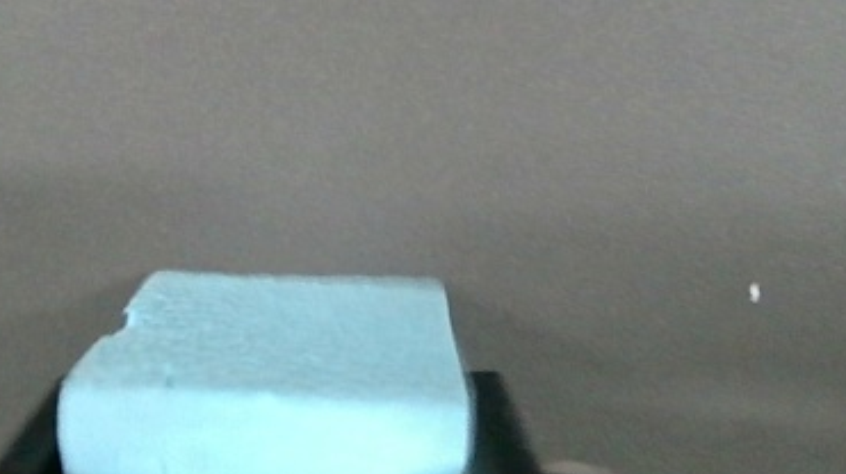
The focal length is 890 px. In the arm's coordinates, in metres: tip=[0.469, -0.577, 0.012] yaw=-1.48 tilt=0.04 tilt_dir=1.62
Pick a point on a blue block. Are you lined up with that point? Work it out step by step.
Blue block: pixel (261, 470)
Going straight down, the gripper lands at: (282, 450)
Gap right in the image: about 0.001 m
Gap up in the image: about 0.015 m (as if seen from straight overhead; perspective puts the point's pixel below the landing spot)
Image right, in the arm's axes = (cos(yaw), sin(yaw)) = (cos(-1.48), sin(-1.48)) = (0.091, -0.996)
Image up, in the arm's axes = (-sin(yaw), cos(yaw)) = (0.996, 0.091)
Move = gap right * image right + gap up * image up = 0.001 * (0.091, -0.996) + 0.015 * (0.996, 0.091) = (0.015, 0.000) m
Target = tip + move = (0.469, -0.577) + (0.015, 0.000) = (0.484, -0.577) m
Length of the move = sqrt(0.015^2 + 0.000^2) = 0.015 m
Lined up (within 0.02 m)? 0.015 < 0.02, so yes
